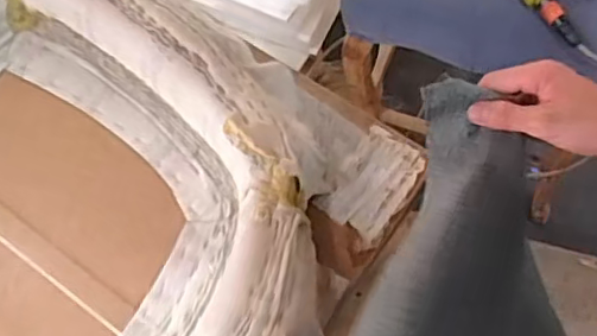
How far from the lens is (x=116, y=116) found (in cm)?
77.7

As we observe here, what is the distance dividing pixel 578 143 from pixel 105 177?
474mm

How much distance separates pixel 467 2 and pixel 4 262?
732 millimetres

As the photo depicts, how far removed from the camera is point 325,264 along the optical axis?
684mm

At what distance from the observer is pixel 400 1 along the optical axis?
44.02 inches

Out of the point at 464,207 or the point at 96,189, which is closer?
the point at 464,207

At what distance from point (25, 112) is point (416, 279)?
0.474 metres

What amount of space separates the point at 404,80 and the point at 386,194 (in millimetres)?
1228

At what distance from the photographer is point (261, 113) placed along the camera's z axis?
2.262 ft

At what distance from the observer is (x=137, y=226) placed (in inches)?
28.86

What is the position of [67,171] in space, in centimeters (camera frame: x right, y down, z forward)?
(-23.2, 0.3, 76.7)

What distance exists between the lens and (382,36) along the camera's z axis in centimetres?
117.9

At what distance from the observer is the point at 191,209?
72.7 centimetres

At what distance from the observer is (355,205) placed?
0.699 meters

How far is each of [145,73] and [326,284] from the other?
29.4 cm

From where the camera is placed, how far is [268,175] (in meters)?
0.666

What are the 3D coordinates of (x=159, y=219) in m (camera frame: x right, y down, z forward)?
(-0.134, 0.051, 0.732)

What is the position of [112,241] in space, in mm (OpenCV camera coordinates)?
(-179, 72, 732)

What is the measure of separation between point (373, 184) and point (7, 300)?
14.51 inches

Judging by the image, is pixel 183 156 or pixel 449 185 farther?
pixel 183 156
